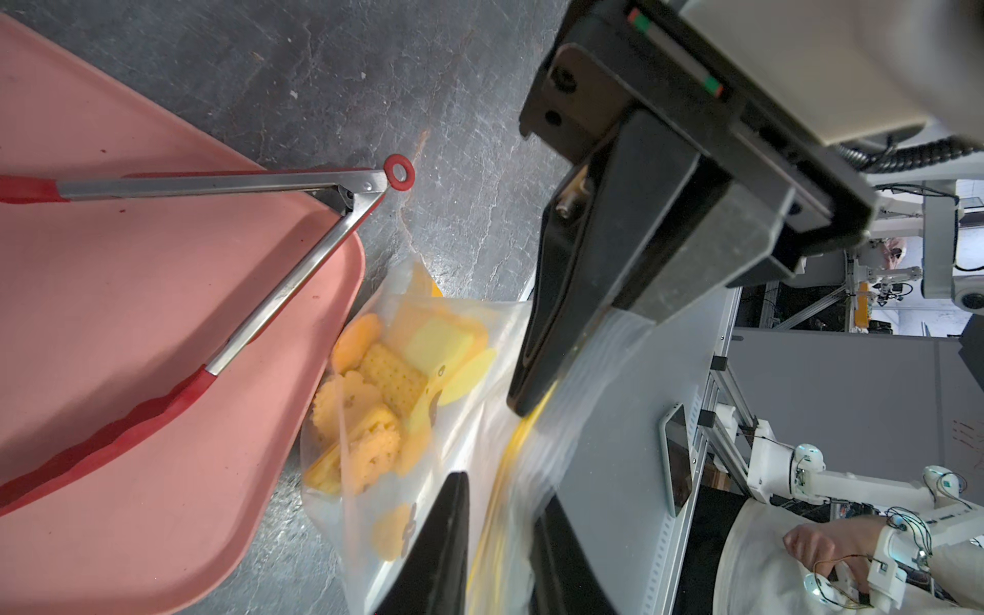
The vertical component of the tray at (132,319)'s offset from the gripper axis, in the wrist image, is 1 mm up.
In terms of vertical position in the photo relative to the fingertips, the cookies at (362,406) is further up.
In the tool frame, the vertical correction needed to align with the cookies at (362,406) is 55 mm down.
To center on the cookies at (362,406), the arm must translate left.
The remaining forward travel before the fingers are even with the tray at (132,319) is 87 mm.
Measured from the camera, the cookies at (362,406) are 200 mm away.
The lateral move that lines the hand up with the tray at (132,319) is 182 mm left.
